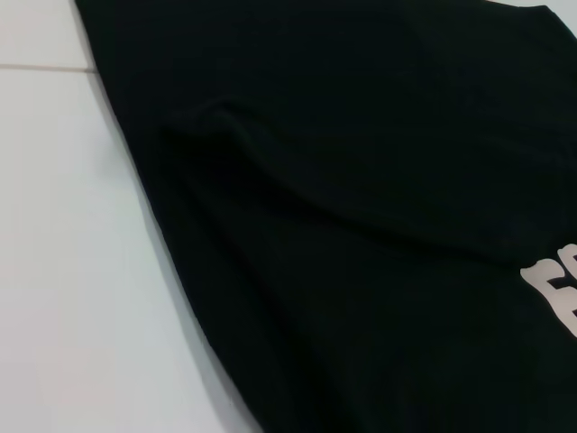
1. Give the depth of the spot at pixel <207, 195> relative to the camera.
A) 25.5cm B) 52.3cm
A)
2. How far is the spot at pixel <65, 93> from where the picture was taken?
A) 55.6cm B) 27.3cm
B)
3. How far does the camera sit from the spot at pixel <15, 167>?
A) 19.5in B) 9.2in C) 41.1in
B)
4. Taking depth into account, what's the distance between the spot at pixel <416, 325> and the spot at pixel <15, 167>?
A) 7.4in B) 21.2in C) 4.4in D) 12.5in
A)
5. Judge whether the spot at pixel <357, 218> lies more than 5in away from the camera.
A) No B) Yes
B)
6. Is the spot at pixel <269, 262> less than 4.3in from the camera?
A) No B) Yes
A)
